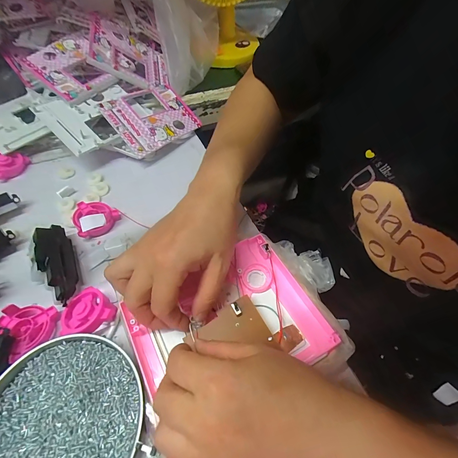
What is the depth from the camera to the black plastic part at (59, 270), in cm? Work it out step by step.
Edges: (37, 227), (64, 306)
Real size across the line of sight ≈ 9.5 cm
Size in pixels = sqrt((64 - 37)^2 + (306 - 227)^2) = 83 px
Focal length ≈ 270 px
Distance = focal length * real size / size in pixels = 270 * 9.5 / 83 = 30.9 cm
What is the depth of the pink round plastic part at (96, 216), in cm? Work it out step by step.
Edges: (71, 219), (121, 218)
Real size across the line of sight ≈ 6.5 cm
Size in pixels = sqrt((121 - 71)^2 + (219 - 218)^2) = 50 px
Distance = focal length * real size / size in pixels = 270 * 6.5 / 50 = 35.1 cm
